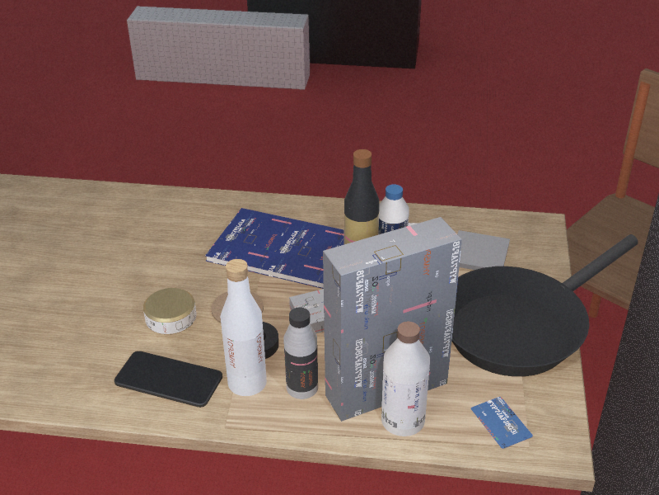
Depth comparison of the tile located at (x=482, y=250) and the phone located at (x=169, y=379): the farther is the tile.
Depth comparison of the bottle located at (x=405, y=383) and the book located at (x=277, y=246): the farther is the book.
Depth comparison of pixel (x=484, y=294) and pixel (x=242, y=370): the farther is pixel (x=484, y=294).
Depth comparison of pixel (x=314, y=264) and pixel (x=606, y=403): the farther is pixel (x=606, y=403).
Depth comparison of pixel (x=57, y=346) and pixel (x=404, y=141): the farther is pixel (x=404, y=141).
The scene depth at pixel (x=356, y=421) is 134 centimeters.
